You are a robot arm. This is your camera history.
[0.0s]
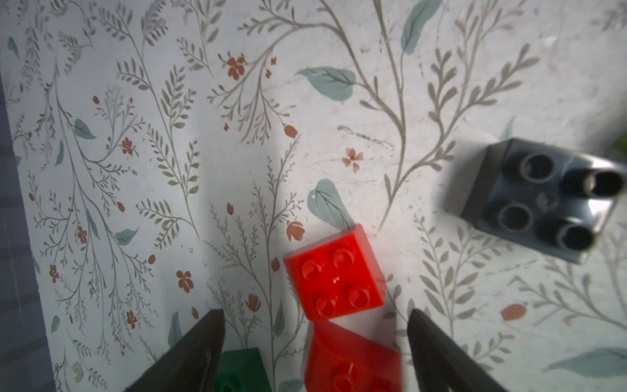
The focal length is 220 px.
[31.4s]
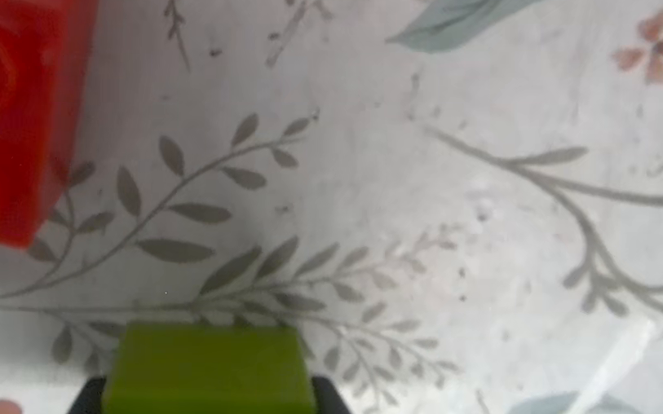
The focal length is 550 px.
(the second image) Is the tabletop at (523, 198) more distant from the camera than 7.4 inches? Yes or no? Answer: No.
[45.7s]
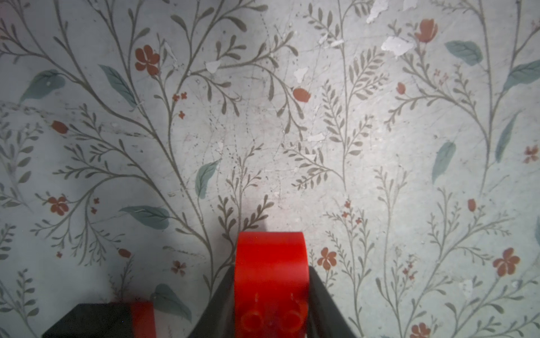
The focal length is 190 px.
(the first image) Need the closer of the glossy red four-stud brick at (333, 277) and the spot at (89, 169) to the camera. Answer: The glossy red four-stud brick at (333, 277).
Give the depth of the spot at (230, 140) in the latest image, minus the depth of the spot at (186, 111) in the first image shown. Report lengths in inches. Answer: -1.1 inches.
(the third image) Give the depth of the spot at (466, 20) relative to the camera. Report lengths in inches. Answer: 4.3 inches.
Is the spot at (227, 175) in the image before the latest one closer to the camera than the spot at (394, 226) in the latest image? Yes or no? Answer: Yes.
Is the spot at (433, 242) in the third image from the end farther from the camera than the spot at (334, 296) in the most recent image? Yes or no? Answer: No.
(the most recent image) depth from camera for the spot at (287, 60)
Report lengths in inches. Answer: 4.4 inches.
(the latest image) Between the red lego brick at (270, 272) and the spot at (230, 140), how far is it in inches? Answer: 2.9 inches.
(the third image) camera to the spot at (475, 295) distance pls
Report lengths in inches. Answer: 5.2 inches.
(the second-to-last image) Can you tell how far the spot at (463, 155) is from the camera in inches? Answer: 3.8 inches.
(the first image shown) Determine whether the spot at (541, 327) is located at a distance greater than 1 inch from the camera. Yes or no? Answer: Yes.
